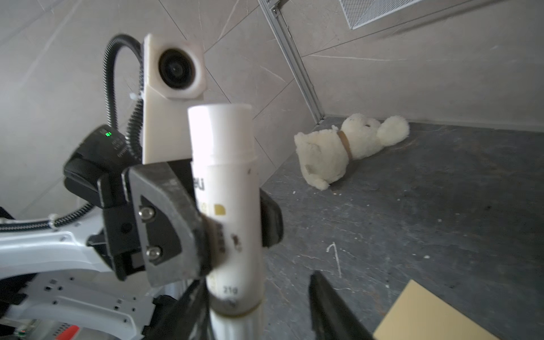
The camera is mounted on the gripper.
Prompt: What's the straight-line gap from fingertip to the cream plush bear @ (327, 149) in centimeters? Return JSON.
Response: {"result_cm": 44.2}

